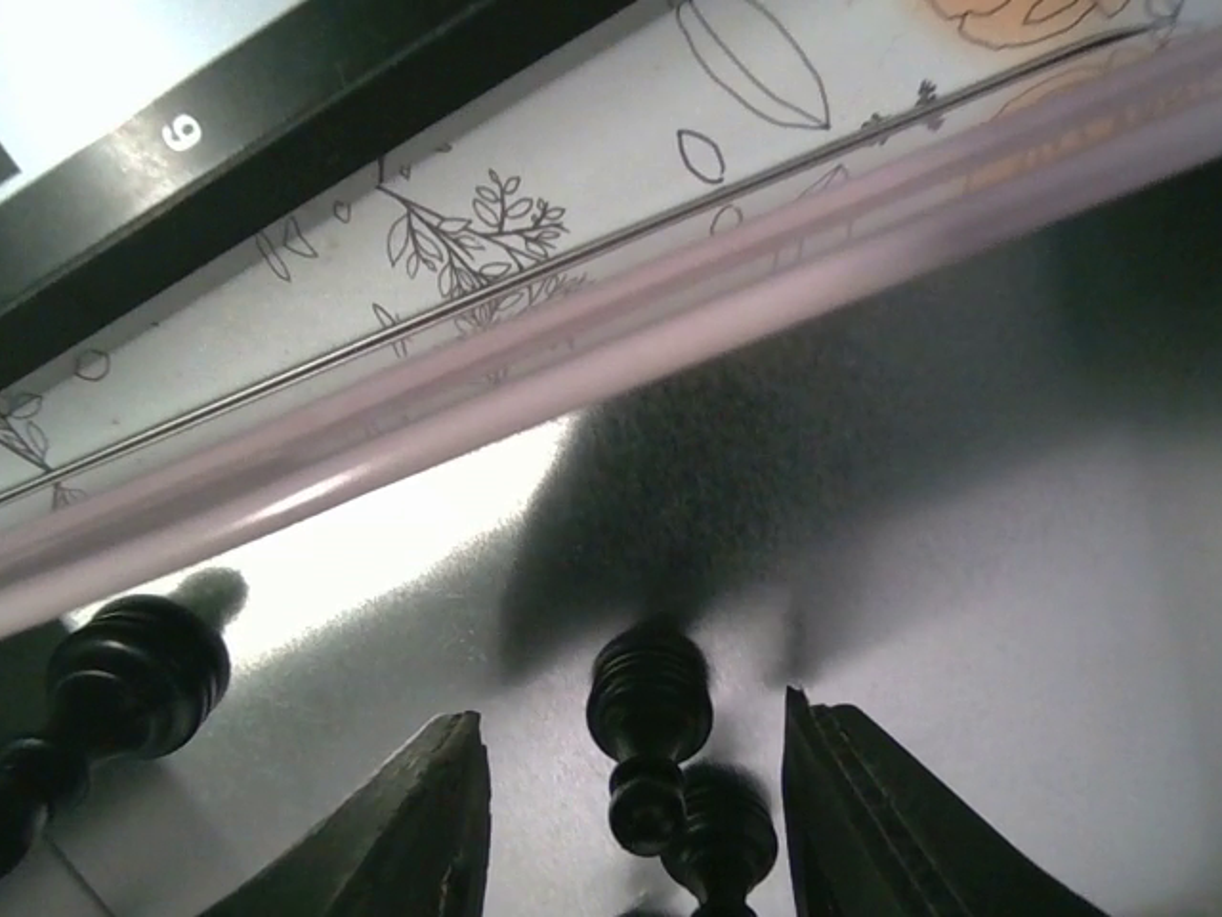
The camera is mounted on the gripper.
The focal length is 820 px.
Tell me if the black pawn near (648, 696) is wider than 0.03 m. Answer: no
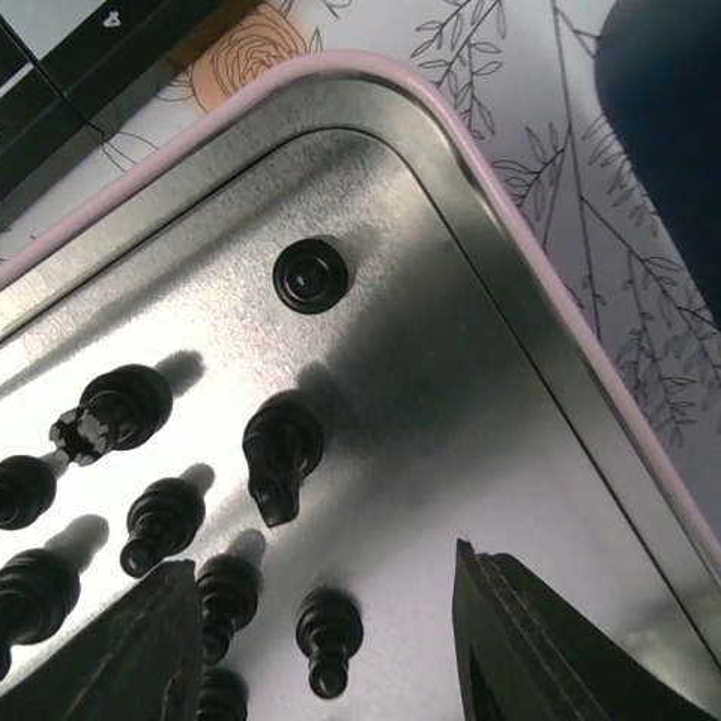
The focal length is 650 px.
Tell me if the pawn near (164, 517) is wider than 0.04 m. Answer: no
